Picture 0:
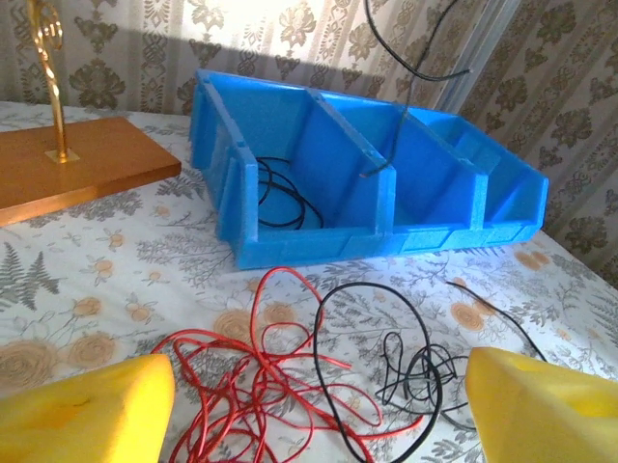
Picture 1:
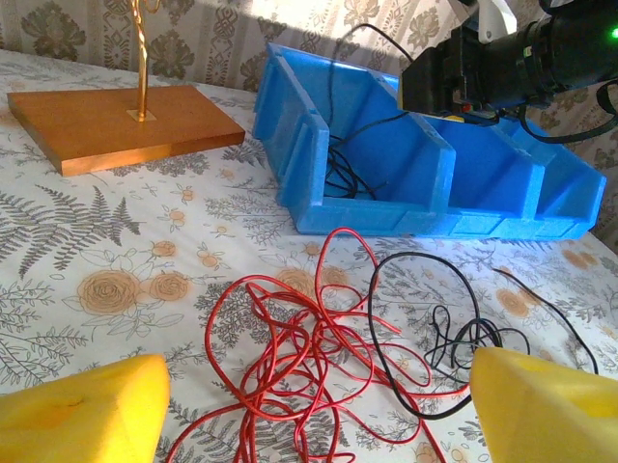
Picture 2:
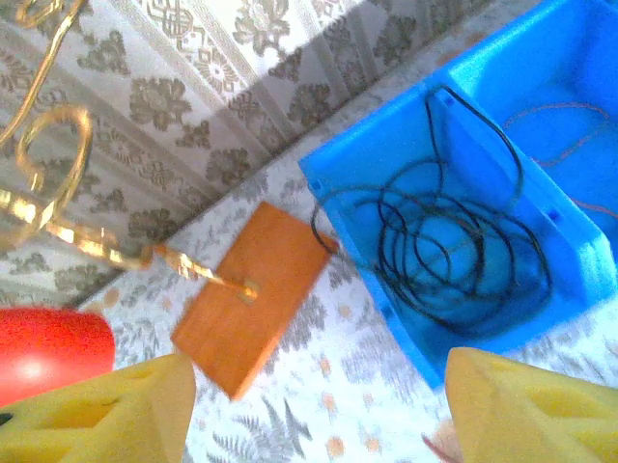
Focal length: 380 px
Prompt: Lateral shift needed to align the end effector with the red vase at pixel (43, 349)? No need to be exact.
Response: Left: 19 centimetres

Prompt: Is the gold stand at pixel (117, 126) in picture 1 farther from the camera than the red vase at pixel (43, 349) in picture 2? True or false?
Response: True

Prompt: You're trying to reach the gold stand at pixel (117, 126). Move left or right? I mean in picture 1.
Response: Left

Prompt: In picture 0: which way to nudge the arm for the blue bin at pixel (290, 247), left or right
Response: Left

